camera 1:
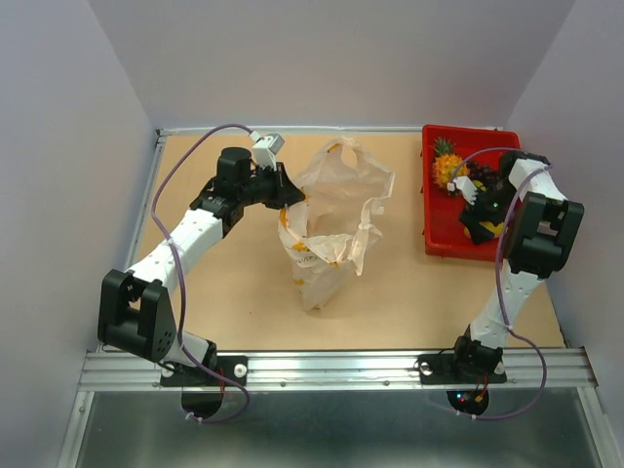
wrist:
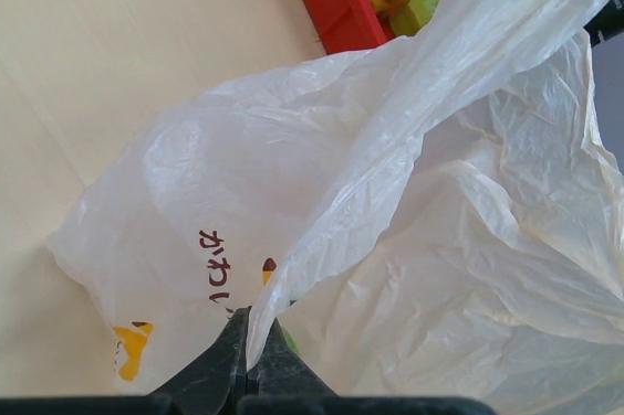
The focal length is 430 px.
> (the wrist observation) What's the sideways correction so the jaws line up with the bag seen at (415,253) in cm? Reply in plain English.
Just about 8.3 centimetres to the right.
